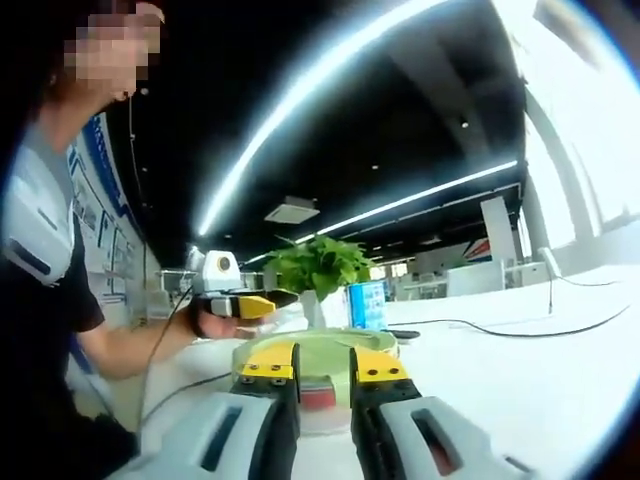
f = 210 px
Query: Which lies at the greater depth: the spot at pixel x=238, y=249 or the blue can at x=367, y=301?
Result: the spot at pixel x=238, y=249
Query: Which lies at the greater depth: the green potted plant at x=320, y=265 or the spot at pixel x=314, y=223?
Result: the spot at pixel x=314, y=223
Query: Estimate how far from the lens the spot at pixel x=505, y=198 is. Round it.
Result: about 380 centimetres
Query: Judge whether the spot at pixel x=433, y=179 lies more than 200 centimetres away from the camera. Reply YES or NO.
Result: YES
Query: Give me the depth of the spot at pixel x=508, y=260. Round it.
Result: about 344 centimetres
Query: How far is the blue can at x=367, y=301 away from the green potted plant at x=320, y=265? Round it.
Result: about 20 centimetres
